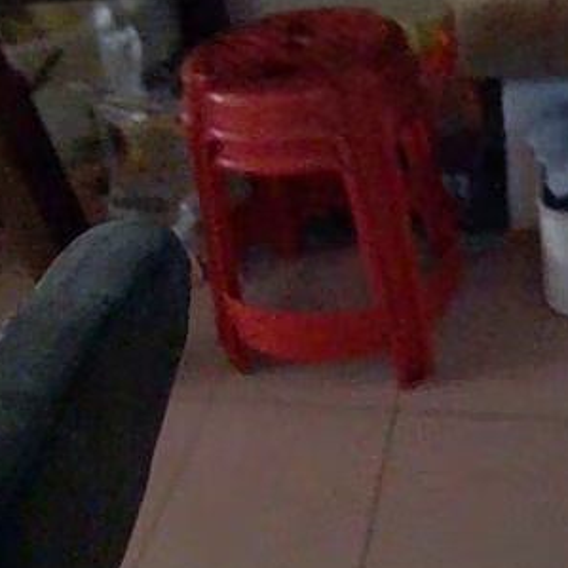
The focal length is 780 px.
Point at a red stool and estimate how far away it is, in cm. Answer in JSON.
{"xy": [295, 94], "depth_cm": 89.9}
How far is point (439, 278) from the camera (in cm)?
111.7
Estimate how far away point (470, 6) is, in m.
1.163
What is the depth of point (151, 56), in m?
1.352
